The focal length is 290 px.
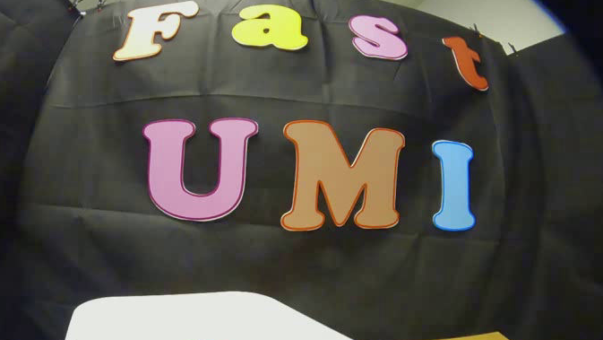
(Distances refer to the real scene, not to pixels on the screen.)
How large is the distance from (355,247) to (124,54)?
0.941m

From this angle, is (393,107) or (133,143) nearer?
(133,143)

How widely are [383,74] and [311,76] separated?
0.729 ft

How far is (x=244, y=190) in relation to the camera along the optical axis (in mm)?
668

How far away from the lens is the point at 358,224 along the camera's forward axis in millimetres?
692

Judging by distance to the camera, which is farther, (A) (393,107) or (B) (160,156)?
(A) (393,107)

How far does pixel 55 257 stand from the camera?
0.547 metres

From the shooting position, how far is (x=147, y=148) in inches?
26.24

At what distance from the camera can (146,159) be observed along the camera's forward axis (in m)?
0.661

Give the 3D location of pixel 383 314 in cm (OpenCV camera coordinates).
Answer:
(25.7, 41.5, 66.2)

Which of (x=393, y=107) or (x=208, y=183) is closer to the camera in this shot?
(x=208, y=183)

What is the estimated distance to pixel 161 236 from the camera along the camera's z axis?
2.057 ft

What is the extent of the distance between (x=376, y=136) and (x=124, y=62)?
30.89 inches

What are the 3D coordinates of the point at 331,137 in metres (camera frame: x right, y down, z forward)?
(0.078, -0.092, 0.714)

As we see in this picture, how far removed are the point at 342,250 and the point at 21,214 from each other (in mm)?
924

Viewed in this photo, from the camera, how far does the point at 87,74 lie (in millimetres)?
692

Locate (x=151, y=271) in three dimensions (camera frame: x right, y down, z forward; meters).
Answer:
(-0.376, 0.293, 0.606)

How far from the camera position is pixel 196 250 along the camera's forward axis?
631mm

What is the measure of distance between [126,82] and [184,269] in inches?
25.60

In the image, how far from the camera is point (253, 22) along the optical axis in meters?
0.785

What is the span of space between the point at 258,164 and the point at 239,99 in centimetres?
20.8
